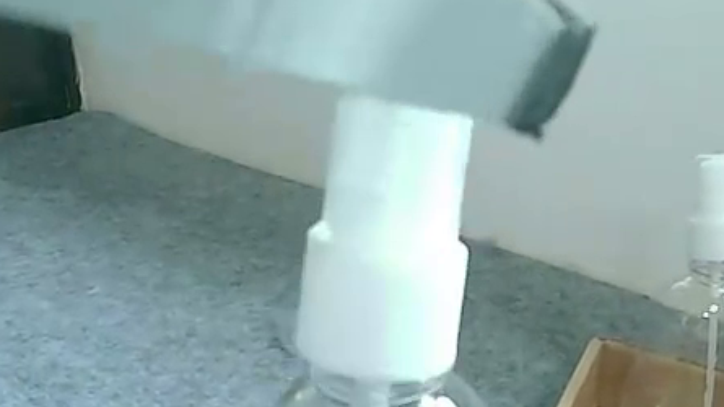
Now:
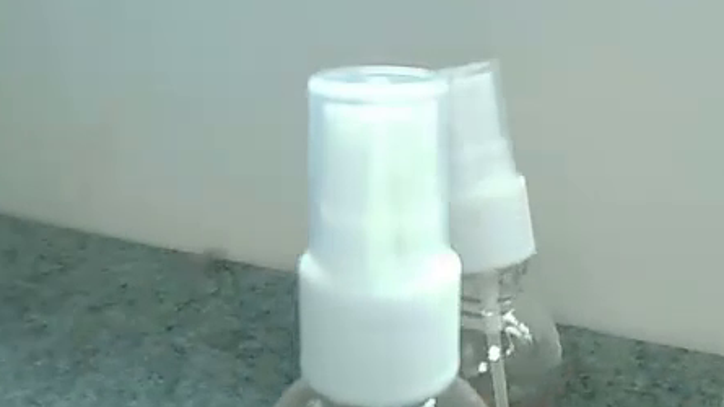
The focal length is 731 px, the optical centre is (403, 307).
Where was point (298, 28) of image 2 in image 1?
[586, 95]
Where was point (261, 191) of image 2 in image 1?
[532, 202]
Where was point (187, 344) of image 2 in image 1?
[477, 298]
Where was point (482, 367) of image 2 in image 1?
[705, 314]
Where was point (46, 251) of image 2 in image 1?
hidden
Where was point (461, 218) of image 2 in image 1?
[709, 231]
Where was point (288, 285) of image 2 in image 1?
[541, 271]
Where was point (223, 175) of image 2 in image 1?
[507, 188]
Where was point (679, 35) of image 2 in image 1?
out of view
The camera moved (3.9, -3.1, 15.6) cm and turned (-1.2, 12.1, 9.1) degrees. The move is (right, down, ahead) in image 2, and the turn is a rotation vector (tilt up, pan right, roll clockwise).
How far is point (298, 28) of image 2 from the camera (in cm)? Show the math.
Same point in image 1: (586, 95)
Lens distortion: small
Without the rotation = (586, 95) rotated by (1.2, -12.1, -9.1) degrees = (393, 70)
Parallax in x = 393 - 298 = 95 px
Pixels from centre = 393 - 403 = -10 px
Depth = (focal length · move right - pixels from centre · move ahead) / parallax = (731 · 3.9 - (-10) · 15.6) / 95 = (2850.9 - (-156)) / 95 = 3006.9 / 95 = 31.7 cm
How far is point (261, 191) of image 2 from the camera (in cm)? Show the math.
Same point in image 1: (532, 202)
Lens distortion: small
Without the rotation = (532, 202) rotated by (1.2, -12.1, -9.1) degrees = (358, 181)
Parallax in x = 358 - 261 = 97 px
Pixels from centre = 358 - 403 = -45 px
Depth = (focal length · move right - pixels from centre · move ahead) / parallax = (731 · 3.9 - (-45) · 15.6) / 97 = (2850.9 - (-702)) / 97 = 3552.9 / 97 = 36.6 cm
